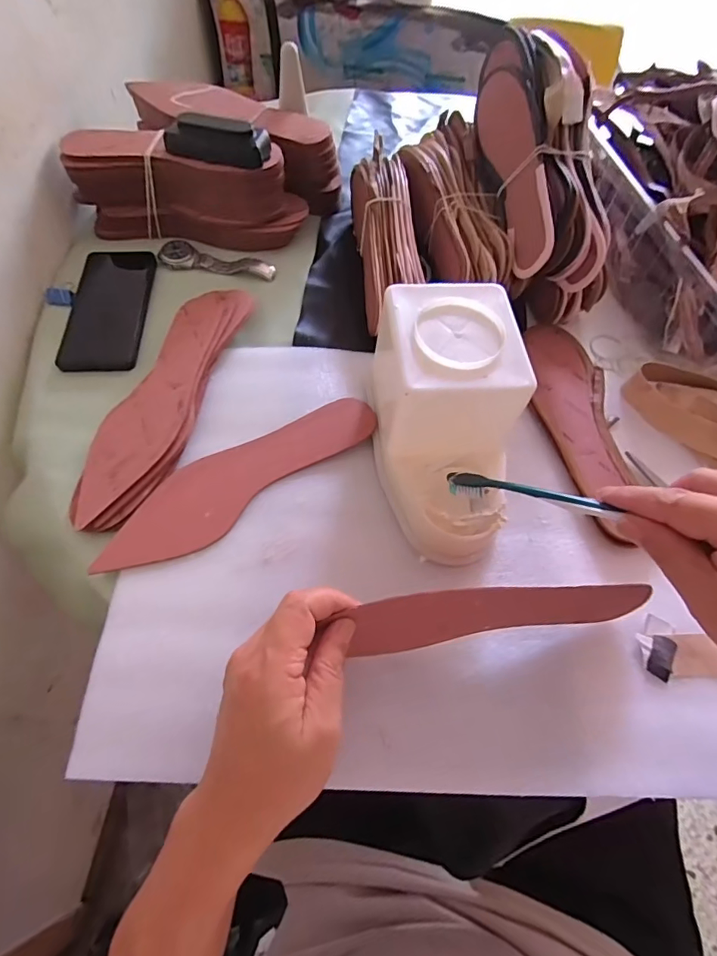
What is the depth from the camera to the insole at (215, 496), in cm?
40.8
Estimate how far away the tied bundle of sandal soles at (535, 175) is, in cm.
50.0
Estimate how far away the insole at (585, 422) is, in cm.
45.4
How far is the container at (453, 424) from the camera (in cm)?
37.6
